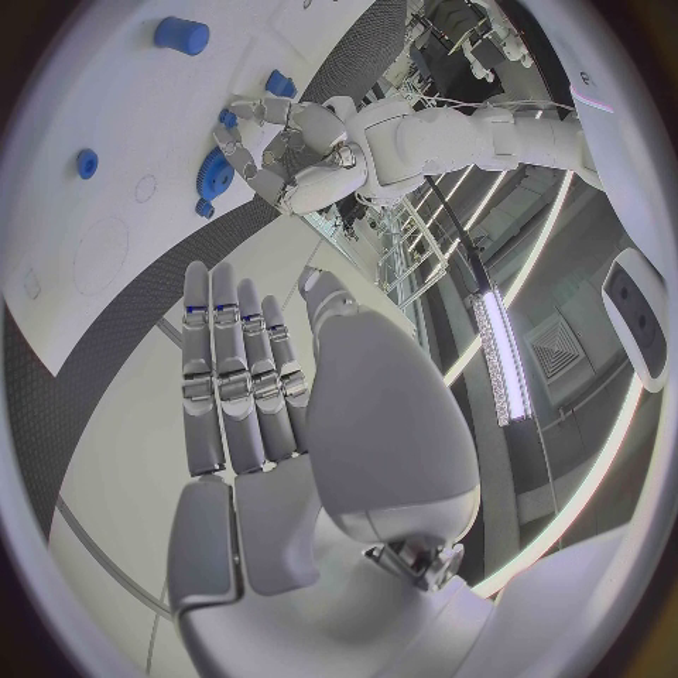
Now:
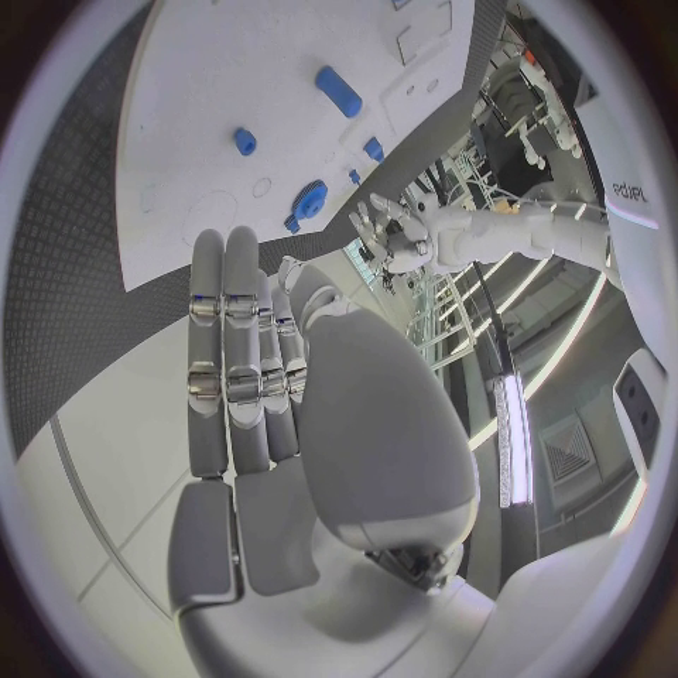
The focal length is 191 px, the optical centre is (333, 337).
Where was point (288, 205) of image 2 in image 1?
[192, 190]
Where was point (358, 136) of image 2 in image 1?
[251, 76]
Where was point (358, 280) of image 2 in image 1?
[316, 237]
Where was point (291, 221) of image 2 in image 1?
[202, 205]
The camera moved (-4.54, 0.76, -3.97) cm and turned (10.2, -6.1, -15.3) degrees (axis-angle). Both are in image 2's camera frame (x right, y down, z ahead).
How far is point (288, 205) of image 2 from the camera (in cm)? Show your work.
Match in image 1: (192, 190)
Lens distortion: too large to triangulate
Depth by eye ≈ 24.1 cm
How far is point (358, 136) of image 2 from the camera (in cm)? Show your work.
Match in image 1: (251, 76)
Lens distortion: too large to triangulate
Depth by eye ≈ 19.3 cm
